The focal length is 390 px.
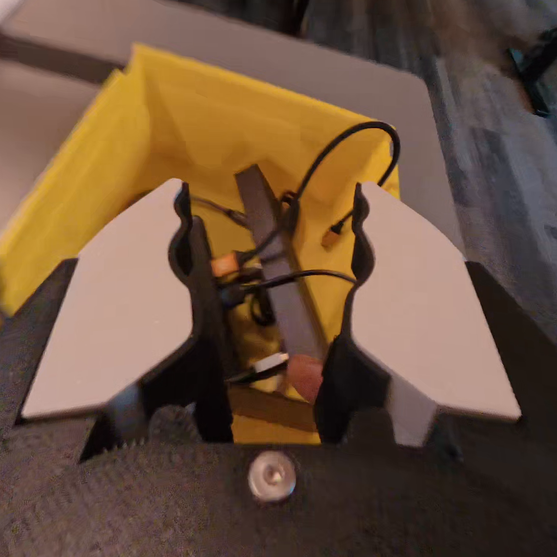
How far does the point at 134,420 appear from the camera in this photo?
0.232 feet

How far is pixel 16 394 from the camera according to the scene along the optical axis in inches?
2.62

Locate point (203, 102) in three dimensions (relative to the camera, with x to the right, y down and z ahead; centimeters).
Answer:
(-6.2, -14.4, 29.5)

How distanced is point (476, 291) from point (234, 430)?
225mm

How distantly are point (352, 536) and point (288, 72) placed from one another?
1.643 feet

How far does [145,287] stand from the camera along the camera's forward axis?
84mm

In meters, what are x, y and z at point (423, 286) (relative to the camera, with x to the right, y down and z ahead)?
(0.031, 0.001, 0.087)

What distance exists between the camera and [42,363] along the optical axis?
0.232 ft

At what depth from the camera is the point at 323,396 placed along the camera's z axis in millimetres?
222

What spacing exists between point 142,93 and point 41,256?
0.513ft

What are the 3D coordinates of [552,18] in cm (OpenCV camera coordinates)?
(193.8, -184.1, 249.8)

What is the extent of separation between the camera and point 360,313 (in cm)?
8.1

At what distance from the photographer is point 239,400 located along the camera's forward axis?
0.254m

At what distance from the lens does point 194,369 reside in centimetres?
7.8

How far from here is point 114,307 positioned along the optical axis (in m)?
0.080
